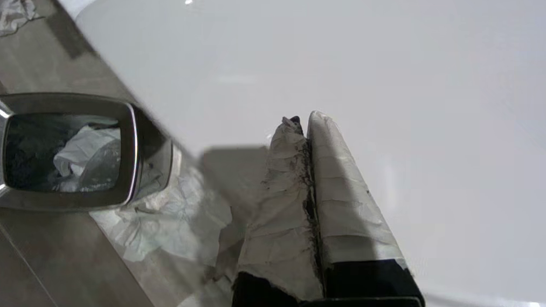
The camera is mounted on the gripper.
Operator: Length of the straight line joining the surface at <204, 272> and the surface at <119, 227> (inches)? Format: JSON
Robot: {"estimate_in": 8.8}
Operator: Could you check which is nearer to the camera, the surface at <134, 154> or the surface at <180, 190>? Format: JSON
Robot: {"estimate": "surface at <134, 154>"}
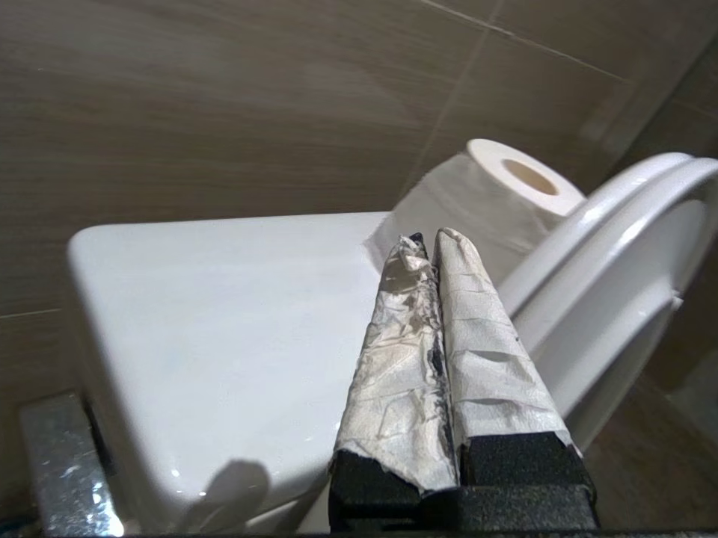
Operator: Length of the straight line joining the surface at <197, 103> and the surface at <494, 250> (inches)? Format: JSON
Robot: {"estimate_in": 10.0}
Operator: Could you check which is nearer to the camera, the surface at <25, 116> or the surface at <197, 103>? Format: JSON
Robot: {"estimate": "surface at <25, 116>"}
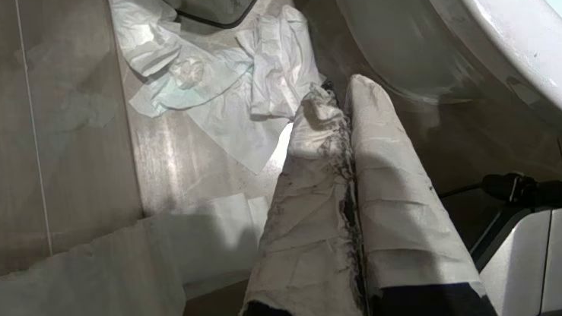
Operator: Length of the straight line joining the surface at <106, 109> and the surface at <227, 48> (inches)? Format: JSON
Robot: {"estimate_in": 7.5}
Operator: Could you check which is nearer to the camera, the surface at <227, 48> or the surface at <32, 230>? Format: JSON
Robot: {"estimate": "surface at <32, 230>"}
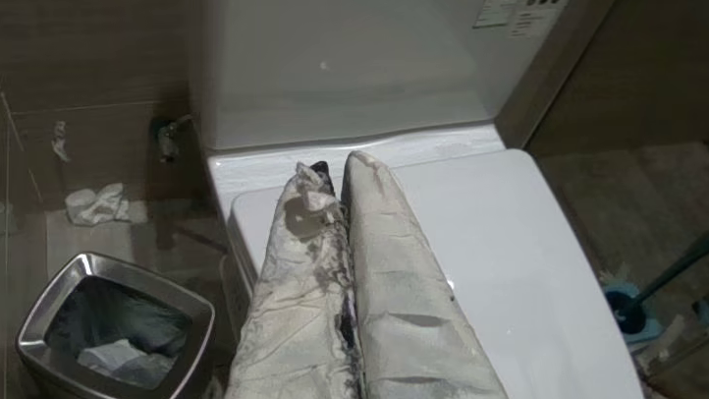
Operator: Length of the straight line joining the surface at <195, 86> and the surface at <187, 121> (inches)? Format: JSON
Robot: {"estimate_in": 12.2}
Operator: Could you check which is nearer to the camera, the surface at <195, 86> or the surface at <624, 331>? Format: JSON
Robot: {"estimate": "surface at <195, 86>"}
